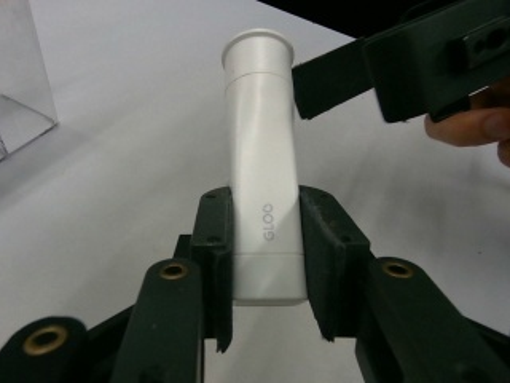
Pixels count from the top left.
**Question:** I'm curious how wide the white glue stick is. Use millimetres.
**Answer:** 17

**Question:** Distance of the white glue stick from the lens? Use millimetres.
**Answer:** 88

